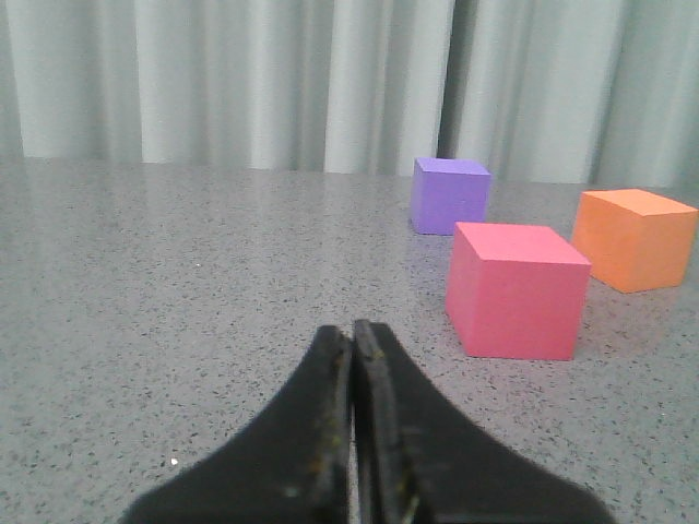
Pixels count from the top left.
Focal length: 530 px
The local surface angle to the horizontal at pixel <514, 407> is 0 deg.
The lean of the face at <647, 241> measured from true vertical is 1 deg.
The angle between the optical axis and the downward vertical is 67 deg.
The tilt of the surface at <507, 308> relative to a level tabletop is 90 deg.
